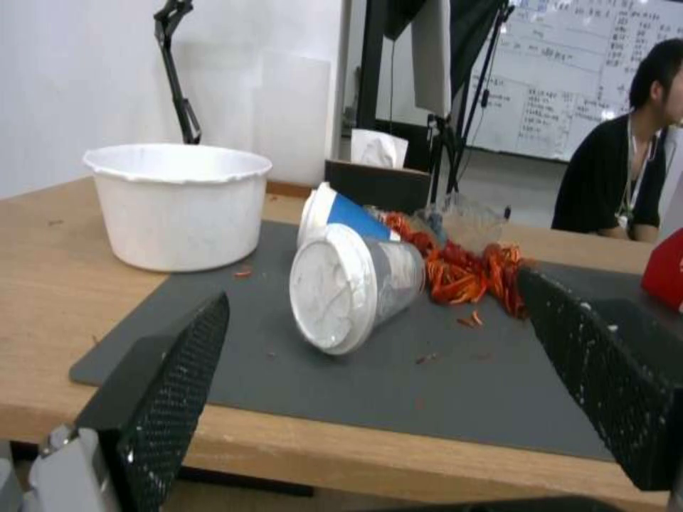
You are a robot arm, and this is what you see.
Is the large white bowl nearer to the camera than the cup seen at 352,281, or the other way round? In the depth comparison of the cup seen at 352,281 and the large white bowl, the closer one is the cup.
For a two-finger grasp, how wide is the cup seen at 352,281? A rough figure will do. The real width of the cup seen at 352,281 is roughly 5 inches.
